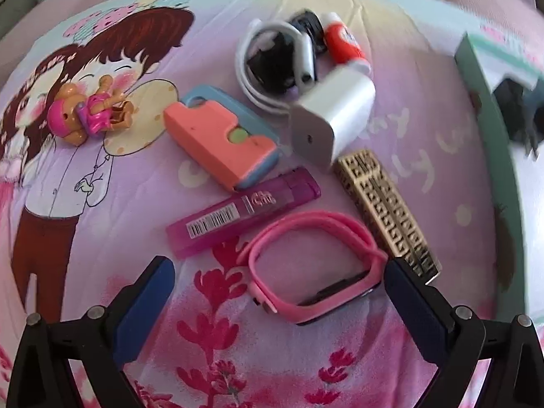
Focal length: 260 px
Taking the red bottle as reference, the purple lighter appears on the left side in the photo.
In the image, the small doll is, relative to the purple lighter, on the left.
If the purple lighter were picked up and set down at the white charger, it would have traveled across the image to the right.
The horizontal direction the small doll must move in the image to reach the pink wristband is right.
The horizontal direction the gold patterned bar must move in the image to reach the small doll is left.
